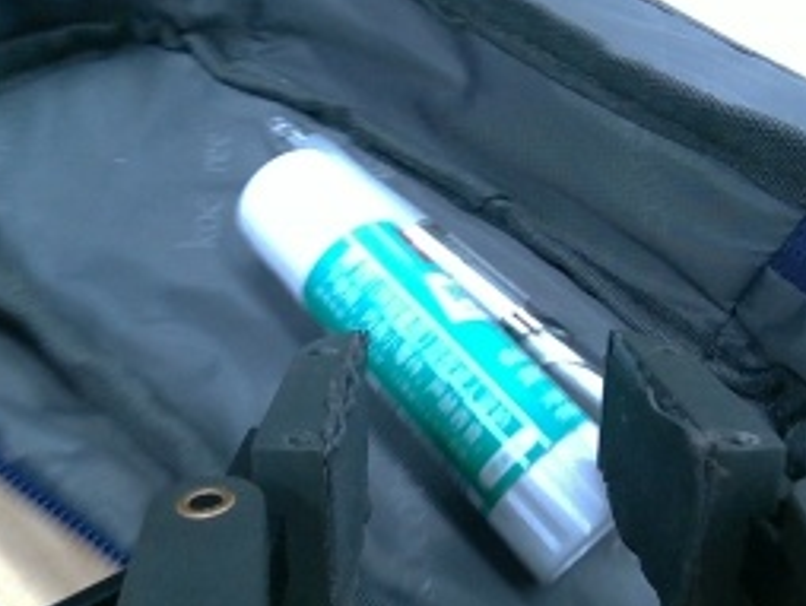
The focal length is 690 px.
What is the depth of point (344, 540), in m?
0.075
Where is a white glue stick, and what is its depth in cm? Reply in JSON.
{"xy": [325, 223], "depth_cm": 13.4}
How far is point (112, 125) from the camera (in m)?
0.173
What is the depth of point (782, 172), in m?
0.125
